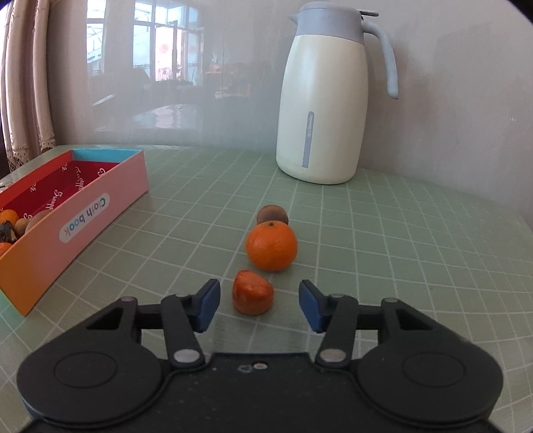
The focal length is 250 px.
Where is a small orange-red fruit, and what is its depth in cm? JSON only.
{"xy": [252, 292], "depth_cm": 15.6}
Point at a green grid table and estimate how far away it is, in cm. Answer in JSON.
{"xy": [399, 250], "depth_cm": 23.0}
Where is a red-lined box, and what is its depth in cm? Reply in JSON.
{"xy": [87, 213], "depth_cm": 20.4}
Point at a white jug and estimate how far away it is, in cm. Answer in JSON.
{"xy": [328, 97], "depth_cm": 27.4}
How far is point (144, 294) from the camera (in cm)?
17.3
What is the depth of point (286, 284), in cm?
19.2
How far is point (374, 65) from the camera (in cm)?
32.5
